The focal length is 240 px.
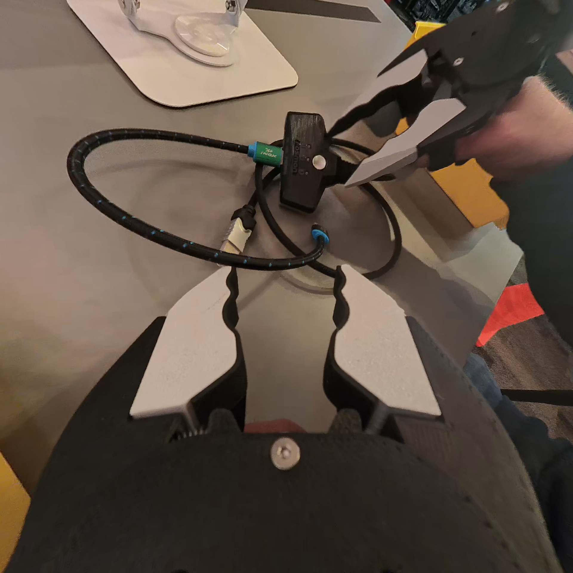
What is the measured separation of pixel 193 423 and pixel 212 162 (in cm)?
24.5

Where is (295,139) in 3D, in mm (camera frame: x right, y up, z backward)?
(8, 143, -235)

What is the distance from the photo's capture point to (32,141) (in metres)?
0.185

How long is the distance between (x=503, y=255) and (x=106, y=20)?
60.0cm

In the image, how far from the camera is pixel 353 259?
267mm

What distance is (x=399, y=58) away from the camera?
0.217 meters

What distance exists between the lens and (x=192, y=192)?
221 mm

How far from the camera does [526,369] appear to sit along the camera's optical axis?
142.3cm

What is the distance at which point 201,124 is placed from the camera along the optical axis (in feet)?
0.833

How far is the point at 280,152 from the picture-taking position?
237mm

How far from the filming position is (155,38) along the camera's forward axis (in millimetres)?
267

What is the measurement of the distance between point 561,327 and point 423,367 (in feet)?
1.086

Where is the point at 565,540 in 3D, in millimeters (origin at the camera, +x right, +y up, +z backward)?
(218, -199, -188)

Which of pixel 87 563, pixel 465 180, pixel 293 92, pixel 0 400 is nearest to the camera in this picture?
pixel 87 563

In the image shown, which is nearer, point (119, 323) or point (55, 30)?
point (119, 323)

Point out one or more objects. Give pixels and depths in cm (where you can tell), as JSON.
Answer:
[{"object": "silver plug", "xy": [235, 237], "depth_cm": 20.4}, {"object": "black-and-blue braided cable", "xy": [102, 198]}, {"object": "grey table", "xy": [77, 248], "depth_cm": 17.1}, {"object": "black HDMI switch", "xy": [302, 161], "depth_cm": 23.6}]

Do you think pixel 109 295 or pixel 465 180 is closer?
pixel 109 295

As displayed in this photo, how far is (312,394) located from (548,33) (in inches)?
11.89
